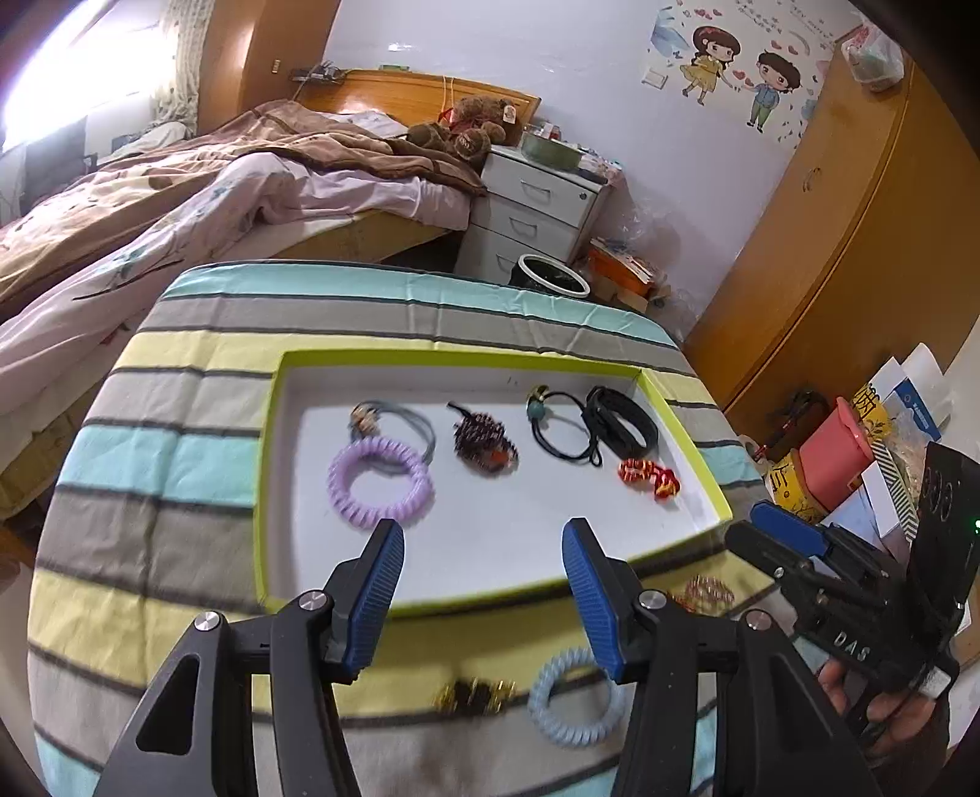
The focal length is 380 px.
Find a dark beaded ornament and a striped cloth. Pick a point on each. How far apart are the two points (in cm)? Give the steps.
Dark beaded ornament: pixel (484, 442), depth ≈ 21.8 cm
Striped cloth: pixel (184, 466), depth ≈ 16.2 cm
Gap in the image plane ≈ 17.0 cm
Depth gap = 21.8 - 16.2 = 5.6 cm
Distance = √(gap in the image plane² + depth gap²) = √(17.0² + 5.6²) = 17.9 cm
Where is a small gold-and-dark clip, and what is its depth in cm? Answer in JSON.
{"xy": [475, 696], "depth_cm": 13.2}
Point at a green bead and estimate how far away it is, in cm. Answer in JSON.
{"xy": [536, 409], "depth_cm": 26.0}
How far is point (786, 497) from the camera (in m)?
0.73
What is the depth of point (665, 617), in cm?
6.8
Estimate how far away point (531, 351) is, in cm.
32.7
